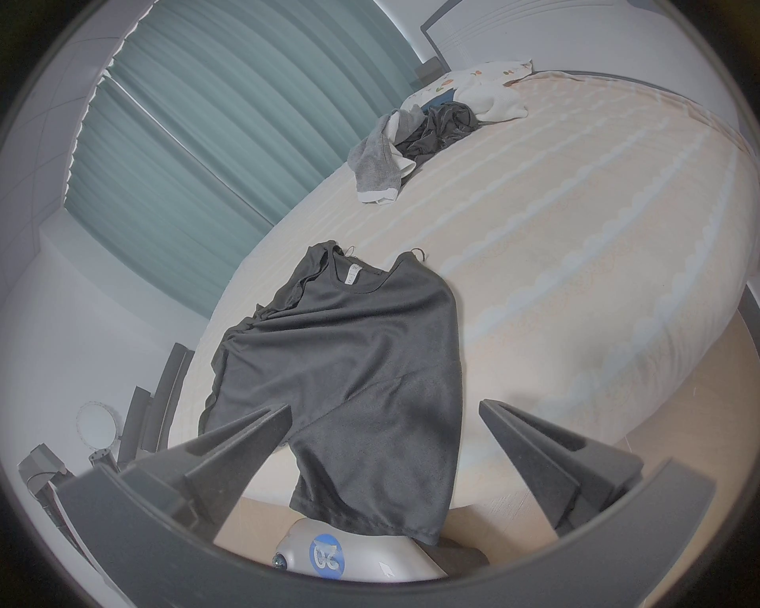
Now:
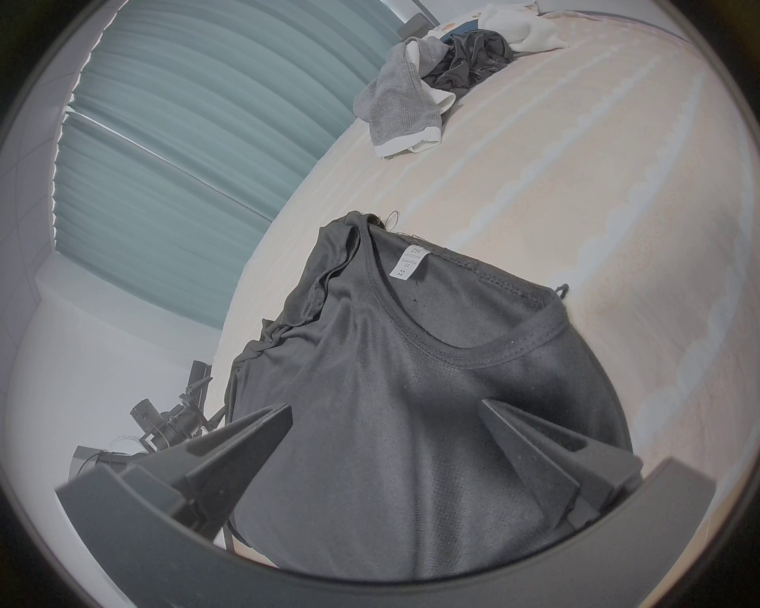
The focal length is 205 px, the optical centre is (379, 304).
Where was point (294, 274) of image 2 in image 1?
[285, 276]
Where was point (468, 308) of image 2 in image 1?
[365, 303]
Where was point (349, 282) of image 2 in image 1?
[318, 285]
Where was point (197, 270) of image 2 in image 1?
[195, 257]
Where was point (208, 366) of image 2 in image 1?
[189, 350]
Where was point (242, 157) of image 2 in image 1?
[256, 162]
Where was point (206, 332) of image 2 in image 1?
[193, 318]
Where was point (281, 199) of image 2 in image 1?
[284, 206]
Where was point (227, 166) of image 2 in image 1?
[241, 167]
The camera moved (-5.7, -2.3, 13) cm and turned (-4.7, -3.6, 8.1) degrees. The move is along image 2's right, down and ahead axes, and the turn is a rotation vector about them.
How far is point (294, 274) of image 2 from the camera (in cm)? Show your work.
Same point in image 1: (285, 276)
Lens distortion: small
Corrected for the turn = (285, 276) rotated by (4.7, 3.6, -8.1) degrees = (295, 272)
Shift in y = 272 - 274 = -2 px, too small to triangulate
Depth by eye ≈ 37.3 cm
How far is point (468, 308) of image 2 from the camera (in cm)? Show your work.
Same point in image 1: (365, 303)
Lens distortion: small
Corrected for the turn = (365, 303) rotated by (4.7, 3.6, -8.1) degrees = (377, 287)
Shift in x = 377 - 468 = -91 px
Pixels from centre = 377 - 379 = -2 px
Depth = (focal length × move right - pixels from centre × move ahead) / shift = (205 × (-5.7) - (-2) × 13) / (-91) = (-1168.5 - (-26)) / (-91) = -1142.5 / (-91) = 12.6 cm
